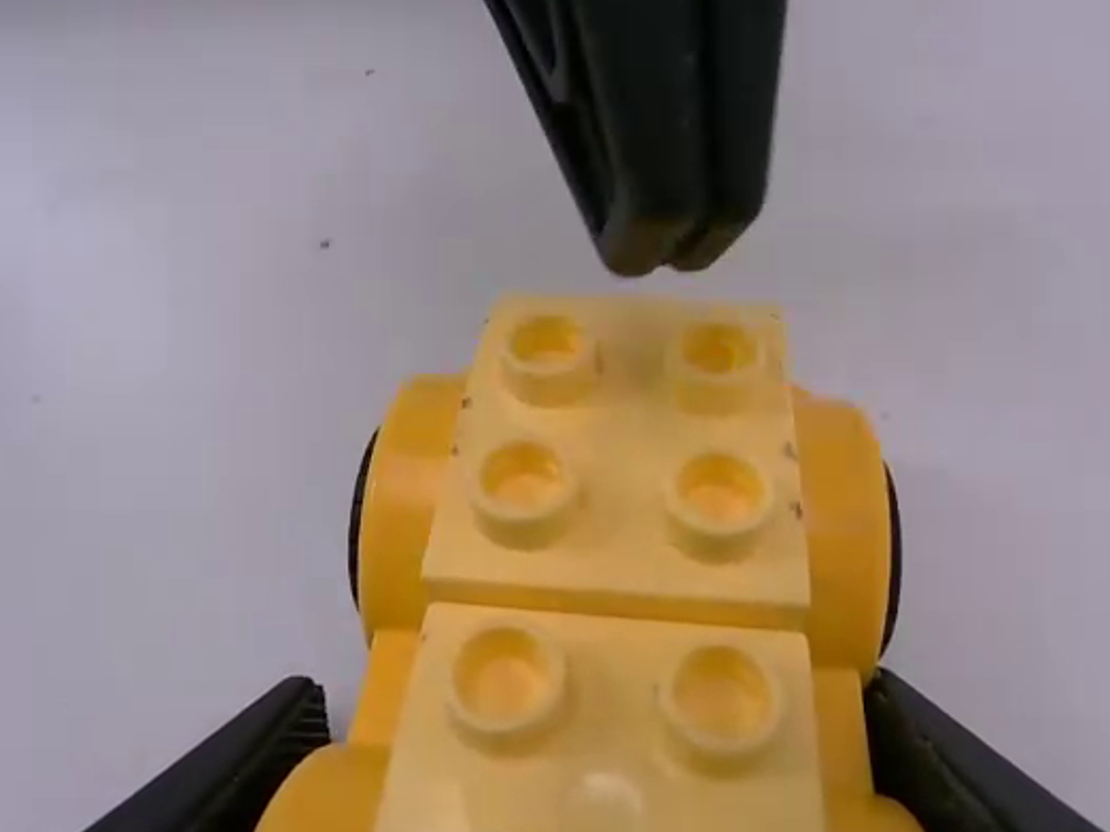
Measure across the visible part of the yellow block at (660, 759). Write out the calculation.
Actual span ≈ 3.2 cm
Endpoints: (393, 759), (816, 759)
Span in pixels = 816 - 393 = 423 px
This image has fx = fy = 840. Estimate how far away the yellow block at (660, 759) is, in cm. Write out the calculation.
Distance from the camera = focal length * actual span / span in pixels = 840 * 3.2 / 423 = 6.4 cm
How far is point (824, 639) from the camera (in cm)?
8.4
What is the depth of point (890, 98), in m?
0.196
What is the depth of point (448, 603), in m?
0.073
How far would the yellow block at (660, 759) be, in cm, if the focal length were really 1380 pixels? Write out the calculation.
Distance from the camera = focal length * actual span / span in pixels = 1380 * 3.2 / 423 = 10.4 cm
